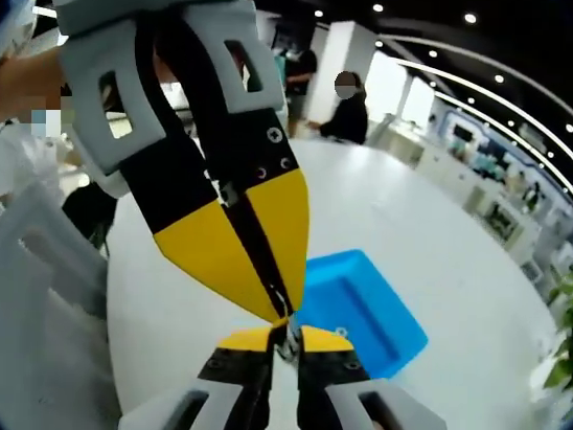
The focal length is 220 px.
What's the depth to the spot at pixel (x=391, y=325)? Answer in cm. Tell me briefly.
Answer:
Estimated at 24.5 cm.
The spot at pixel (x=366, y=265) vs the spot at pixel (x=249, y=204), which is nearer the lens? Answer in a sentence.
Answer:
The spot at pixel (x=249, y=204) sits closer.
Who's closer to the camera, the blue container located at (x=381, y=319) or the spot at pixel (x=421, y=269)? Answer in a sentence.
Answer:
It's the blue container located at (x=381, y=319).
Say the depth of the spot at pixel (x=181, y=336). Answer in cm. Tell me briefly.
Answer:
Close to 20.1 cm.
